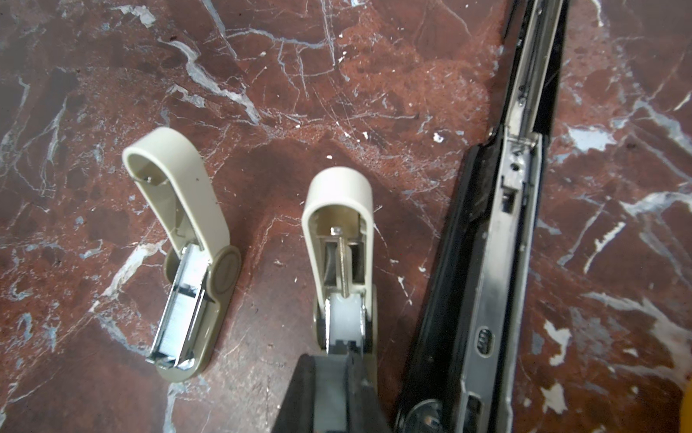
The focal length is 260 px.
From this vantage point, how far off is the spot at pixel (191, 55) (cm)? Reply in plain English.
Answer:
The estimated depth of the spot at pixel (191, 55) from the camera is 19.6 cm.
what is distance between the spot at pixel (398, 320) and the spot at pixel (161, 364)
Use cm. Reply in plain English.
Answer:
Going straight from the spot at pixel (398, 320) to the spot at pixel (161, 364) covers 11.2 cm.
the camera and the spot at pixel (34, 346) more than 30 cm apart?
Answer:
no
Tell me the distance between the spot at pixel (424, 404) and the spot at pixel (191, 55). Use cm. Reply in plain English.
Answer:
Measured in 3D, the distance from the spot at pixel (424, 404) to the spot at pixel (191, 55) is 25.9 cm.
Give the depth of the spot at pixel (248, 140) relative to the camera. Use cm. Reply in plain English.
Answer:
The z-distance from the camera to the spot at pixel (248, 140) is 16.9 cm.
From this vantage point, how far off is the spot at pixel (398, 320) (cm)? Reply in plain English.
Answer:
The spot at pixel (398, 320) is at a depth of 13.1 cm.
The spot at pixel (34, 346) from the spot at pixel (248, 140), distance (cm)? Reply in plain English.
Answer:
The spot at pixel (34, 346) and the spot at pixel (248, 140) are 16.7 cm apart.
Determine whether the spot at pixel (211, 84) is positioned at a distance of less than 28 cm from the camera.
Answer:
yes
